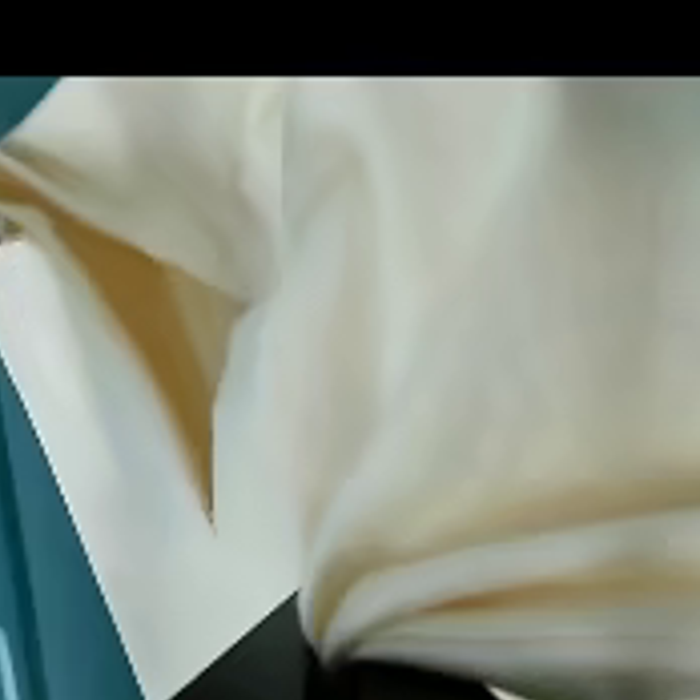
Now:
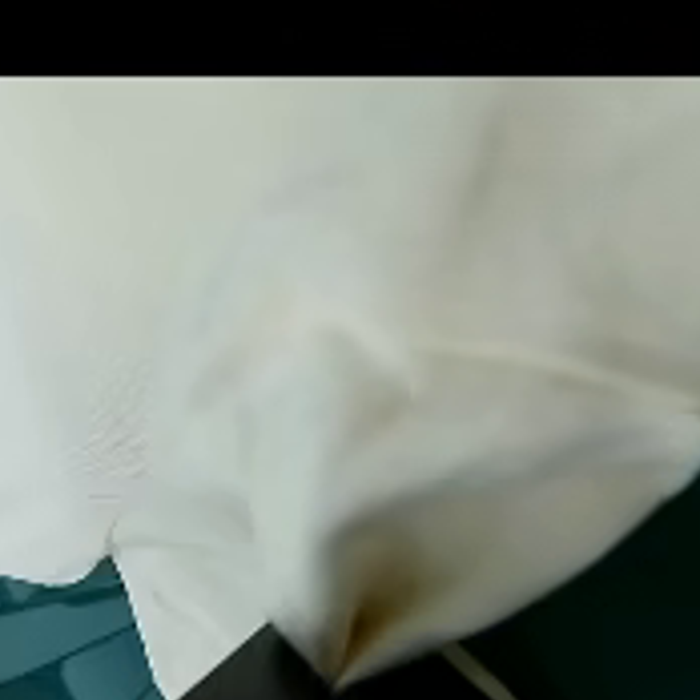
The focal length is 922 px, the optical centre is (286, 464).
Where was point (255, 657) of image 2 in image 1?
on the gripper
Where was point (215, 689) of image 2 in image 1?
on the gripper
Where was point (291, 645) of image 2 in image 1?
on the gripper
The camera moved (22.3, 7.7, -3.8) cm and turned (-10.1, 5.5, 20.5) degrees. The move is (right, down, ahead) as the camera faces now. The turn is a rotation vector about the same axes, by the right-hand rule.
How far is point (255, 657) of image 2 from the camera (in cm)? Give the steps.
Same point in image 1: it moves with the camera, so can't triangulate
Depth ≈ 13.2 cm
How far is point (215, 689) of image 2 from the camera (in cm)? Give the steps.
Same point in image 1: it moves with the camera, so can't triangulate
Depth ≈ 12.1 cm
